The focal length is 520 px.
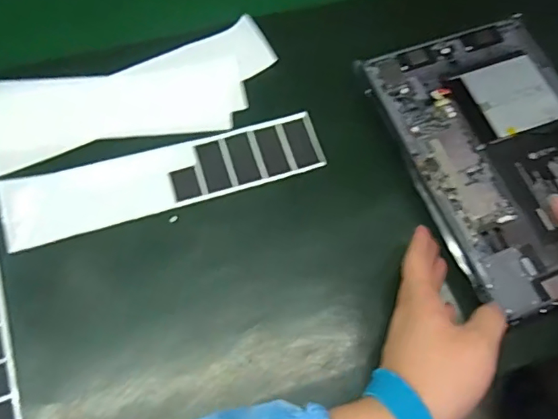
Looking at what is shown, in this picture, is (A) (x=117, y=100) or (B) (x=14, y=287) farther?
(A) (x=117, y=100)

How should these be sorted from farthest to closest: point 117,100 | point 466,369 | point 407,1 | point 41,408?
point 407,1, point 117,100, point 41,408, point 466,369

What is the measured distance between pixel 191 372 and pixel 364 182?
207mm

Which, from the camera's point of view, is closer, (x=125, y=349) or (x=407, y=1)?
(x=125, y=349)

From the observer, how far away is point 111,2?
52.6 cm

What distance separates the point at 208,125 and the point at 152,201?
0.285 ft

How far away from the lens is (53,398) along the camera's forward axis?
384 millimetres

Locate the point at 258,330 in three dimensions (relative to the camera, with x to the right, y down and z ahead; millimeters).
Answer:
(-16, 95, 407)

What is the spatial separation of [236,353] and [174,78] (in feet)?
0.845

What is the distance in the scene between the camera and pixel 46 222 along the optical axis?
0.427m

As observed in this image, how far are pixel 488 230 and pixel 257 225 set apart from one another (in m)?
0.189

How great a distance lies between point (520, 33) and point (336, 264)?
0.293 m

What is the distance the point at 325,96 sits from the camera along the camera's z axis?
1.567ft

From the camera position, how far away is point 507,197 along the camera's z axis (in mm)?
425

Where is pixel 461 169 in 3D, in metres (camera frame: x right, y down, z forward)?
(0.154, -0.034, 0.435)

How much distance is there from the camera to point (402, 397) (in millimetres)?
297

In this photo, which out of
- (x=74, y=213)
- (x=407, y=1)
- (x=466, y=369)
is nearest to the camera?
(x=466, y=369)

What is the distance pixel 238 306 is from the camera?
41.5 centimetres

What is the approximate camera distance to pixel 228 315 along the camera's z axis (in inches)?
16.25

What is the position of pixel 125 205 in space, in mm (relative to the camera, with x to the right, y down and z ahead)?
(-129, -4, 440)

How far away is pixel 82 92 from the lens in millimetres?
481

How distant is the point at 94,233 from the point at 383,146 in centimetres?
25.4

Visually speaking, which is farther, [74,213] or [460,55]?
[460,55]
